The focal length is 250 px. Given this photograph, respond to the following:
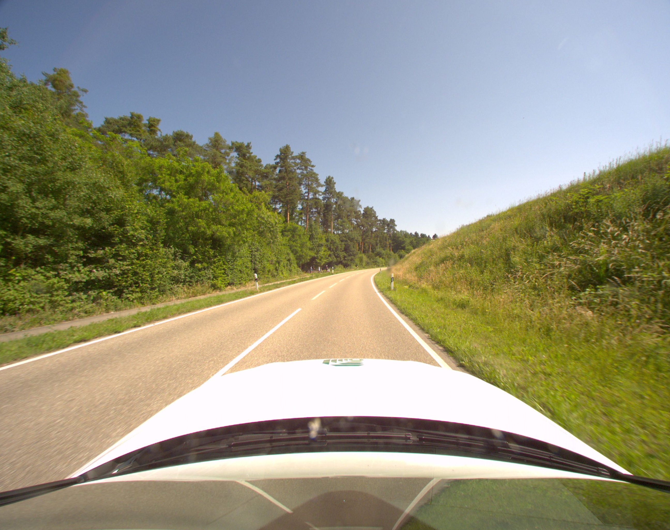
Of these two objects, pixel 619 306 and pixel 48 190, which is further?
pixel 48 190

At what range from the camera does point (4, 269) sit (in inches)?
310

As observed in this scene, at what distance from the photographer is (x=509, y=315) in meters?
5.82

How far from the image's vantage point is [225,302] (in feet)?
33.5

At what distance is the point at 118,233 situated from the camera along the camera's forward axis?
1063 cm

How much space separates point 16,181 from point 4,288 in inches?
125

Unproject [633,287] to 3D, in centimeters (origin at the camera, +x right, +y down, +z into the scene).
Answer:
(590, 47, 503)

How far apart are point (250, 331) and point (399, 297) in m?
6.41

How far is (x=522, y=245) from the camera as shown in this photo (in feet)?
30.4

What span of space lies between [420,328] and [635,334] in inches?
132

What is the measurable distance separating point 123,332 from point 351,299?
293 inches

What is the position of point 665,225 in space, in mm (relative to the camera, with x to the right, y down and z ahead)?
(7563, -873, 5821)

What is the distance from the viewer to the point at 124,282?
10661 mm

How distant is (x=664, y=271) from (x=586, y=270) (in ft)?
5.04

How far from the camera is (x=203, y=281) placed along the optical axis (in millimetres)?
15659

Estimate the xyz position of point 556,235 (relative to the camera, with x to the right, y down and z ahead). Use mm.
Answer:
(7742, -995, 8952)

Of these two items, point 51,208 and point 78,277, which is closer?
point 51,208

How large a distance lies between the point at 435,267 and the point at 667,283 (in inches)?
469

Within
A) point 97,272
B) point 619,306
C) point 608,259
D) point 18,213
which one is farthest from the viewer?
point 97,272

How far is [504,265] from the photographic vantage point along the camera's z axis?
32.1 ft

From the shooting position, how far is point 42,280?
8.39 metres

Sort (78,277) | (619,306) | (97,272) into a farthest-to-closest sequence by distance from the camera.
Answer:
(97,272) → (78,277) → (619,306)

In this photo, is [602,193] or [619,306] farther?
[602,193]
